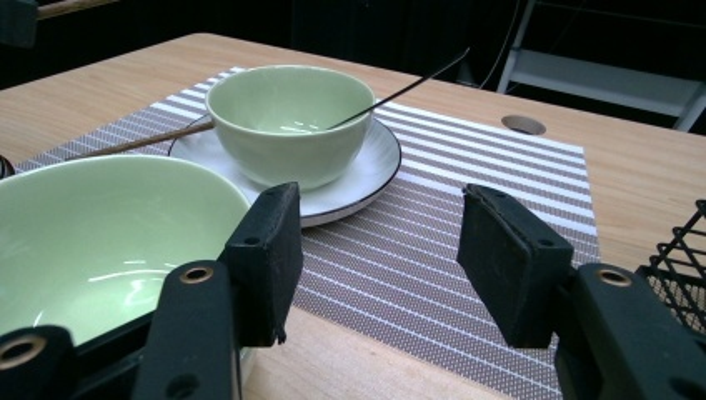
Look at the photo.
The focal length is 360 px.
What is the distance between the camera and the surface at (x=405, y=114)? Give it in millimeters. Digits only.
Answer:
417
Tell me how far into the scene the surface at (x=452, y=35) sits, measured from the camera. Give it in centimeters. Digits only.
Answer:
188.5
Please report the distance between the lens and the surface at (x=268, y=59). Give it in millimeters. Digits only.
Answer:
541
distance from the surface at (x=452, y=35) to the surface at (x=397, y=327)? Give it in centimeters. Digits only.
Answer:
198.7
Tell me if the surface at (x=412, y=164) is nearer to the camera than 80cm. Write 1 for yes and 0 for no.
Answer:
1
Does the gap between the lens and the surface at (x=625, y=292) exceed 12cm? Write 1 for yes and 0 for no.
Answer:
0
